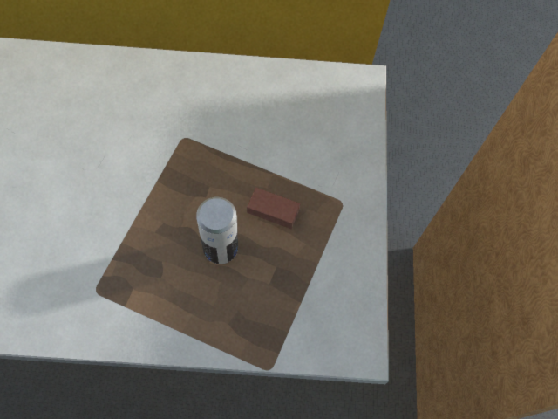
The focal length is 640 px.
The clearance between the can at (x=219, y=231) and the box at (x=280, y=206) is 0.044 meters.
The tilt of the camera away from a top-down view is 23°.
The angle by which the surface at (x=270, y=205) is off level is 0°.
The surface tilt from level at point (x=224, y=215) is 0°.
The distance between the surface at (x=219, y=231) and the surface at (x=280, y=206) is 0.162 meters.
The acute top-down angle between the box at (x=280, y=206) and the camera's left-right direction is 21°.
